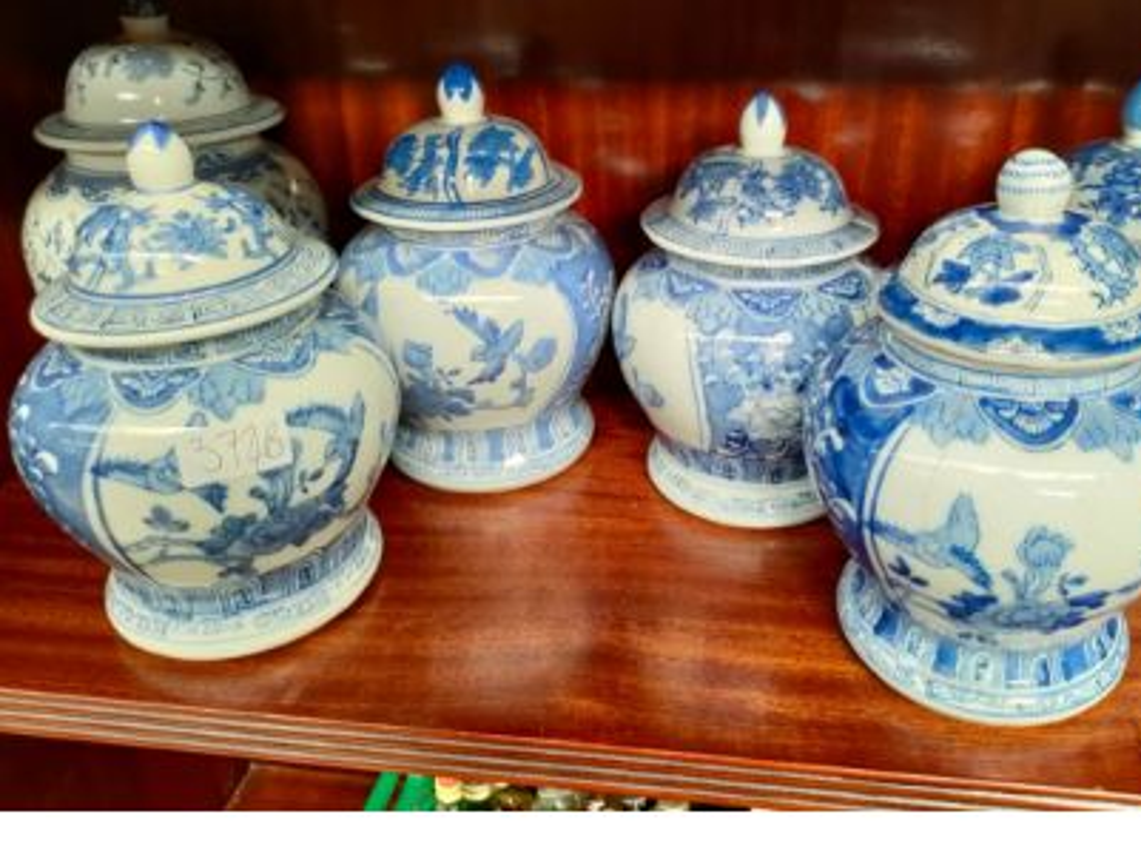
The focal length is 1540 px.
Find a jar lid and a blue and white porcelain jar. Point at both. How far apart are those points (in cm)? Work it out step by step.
Jar lid: at (177, 260), depth ~ 67.7 cm
Blue and white porcelain jar: at (1005, 459), depth ~ 63.7 cm
Gap in the image plane ~ 36.5 cm
Depth gap = 67.7 - 63.7 = 4.0 cm
Straight-line distance = sqrt(gap in the image plane**2 + depth gap**2) = sqrt(36.5**2 + 4.0**2) = 36.7 cm
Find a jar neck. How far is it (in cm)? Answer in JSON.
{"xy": [1011, 377], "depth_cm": 64.6}
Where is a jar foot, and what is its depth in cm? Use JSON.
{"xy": [977, 664], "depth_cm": 70.0}
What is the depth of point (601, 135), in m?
0.92
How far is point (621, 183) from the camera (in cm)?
93.5
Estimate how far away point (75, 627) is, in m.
0.76
